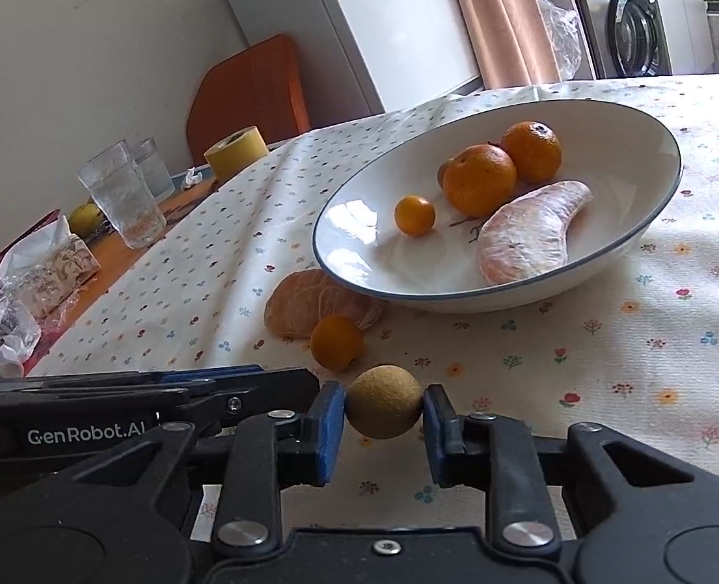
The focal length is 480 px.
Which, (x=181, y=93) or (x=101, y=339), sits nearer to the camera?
(x=101, y=339)

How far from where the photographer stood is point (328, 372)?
0.23 meters

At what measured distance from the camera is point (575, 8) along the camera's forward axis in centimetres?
121.8

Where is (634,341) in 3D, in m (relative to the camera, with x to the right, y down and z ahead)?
(0.106, 0.020, 0.166)

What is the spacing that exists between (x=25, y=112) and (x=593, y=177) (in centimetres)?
135.1

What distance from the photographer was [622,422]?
14.3cm

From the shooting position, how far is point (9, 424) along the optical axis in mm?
96

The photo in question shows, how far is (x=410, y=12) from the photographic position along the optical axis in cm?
97.9

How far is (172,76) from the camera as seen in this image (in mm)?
1223

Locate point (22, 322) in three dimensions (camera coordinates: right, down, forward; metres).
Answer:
(-0.396, 0.038, 0.469)

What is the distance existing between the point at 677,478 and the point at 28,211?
1.42 metres

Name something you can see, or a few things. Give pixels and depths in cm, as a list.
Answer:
- white bowl (633, 232): 15.7 cm
- peeled citrus segment (529, 232): 20.9 cm
- tan round fruit (384, 401): 13.2 cm
- yellow tape roll (237, 151): 57.7 cm
- kumquat (337, 343): 21.8 cm

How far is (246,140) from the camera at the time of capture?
22.78 inches

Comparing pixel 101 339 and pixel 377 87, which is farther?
pixel 377 87

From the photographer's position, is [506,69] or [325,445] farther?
[506,69]

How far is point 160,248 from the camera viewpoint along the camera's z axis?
0.47 m

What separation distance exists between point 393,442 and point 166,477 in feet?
0.40

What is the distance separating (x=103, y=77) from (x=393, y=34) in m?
0.80
